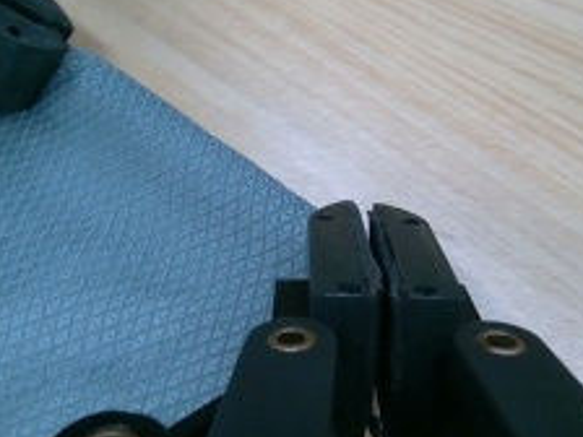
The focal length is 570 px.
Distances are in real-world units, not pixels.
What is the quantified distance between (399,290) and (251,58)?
9.4cm

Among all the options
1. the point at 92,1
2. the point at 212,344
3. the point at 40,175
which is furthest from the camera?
the point at 92,1

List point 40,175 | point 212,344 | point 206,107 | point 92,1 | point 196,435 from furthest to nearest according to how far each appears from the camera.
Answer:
point 92,1
point 206,107
point 40,175
point 212,344
point 196,435

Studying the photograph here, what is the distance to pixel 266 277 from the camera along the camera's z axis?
0.332 feet

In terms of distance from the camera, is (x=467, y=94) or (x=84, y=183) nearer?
(x=84, y=183)

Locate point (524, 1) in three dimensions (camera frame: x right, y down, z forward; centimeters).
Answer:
(6.4, -6.0, 15.3)

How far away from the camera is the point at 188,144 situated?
118 millimetres

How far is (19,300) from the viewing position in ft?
0.34

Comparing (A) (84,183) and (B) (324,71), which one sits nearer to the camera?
(A) (84,183)

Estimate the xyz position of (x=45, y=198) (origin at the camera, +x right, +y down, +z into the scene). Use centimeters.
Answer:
(-4.9, -0.4, 11.4)

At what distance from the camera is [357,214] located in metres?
0.09

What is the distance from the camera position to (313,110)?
139mm

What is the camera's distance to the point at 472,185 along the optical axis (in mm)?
126

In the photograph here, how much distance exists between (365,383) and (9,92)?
0.10 meters

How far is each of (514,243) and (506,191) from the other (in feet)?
0.04

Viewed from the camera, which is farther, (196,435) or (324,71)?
(324,71)

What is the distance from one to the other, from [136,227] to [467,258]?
0.220ft

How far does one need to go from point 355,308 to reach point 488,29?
0.11 metres

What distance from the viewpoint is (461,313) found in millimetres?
72

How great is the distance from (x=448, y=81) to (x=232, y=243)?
7.3 cm

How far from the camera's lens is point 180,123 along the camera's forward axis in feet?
0.40

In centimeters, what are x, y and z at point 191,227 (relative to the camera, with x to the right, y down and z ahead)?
(-1.9, 0.2, 10.7)

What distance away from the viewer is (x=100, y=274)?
0.341ft
